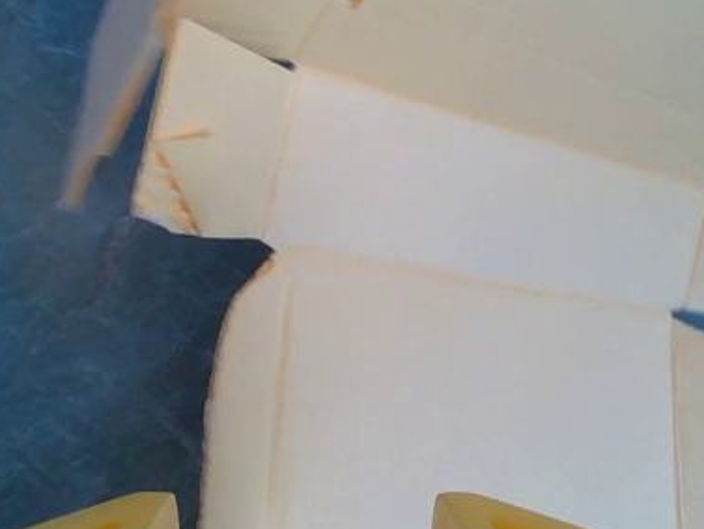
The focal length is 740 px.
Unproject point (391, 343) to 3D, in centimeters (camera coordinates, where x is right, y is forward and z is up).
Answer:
(0.9, 18.0, -1.9)

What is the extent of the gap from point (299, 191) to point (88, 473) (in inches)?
3.07

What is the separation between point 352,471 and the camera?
17.0 cm

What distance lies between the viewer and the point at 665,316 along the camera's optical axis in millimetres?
233

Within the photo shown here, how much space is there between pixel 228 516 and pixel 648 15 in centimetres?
14.0

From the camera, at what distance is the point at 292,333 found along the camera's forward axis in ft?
0.545

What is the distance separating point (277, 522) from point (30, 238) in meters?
0.086

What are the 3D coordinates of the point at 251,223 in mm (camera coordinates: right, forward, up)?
(-21, 152, 9)

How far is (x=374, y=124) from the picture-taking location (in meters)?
0.170

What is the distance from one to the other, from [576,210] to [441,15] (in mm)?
78

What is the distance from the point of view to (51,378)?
160 millimetres

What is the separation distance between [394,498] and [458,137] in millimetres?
88

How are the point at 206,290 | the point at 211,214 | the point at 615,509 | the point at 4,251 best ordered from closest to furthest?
the point at 211,214
the point at 4,251
the point at 206,290
the point at 615,509

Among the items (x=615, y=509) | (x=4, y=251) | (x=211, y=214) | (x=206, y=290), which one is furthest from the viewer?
(x=615, y=509)

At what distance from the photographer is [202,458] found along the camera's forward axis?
17.1 cm

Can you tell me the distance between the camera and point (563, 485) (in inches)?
7.93

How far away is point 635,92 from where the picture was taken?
185mm

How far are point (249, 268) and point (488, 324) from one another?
6.4 cm

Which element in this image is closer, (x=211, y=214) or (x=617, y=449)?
(x=211, y=214)

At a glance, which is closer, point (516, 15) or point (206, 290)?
point (516, 15)

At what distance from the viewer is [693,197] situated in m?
0.230

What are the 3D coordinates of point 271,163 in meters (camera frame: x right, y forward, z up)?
(-0.017, 0.153, 0.021)
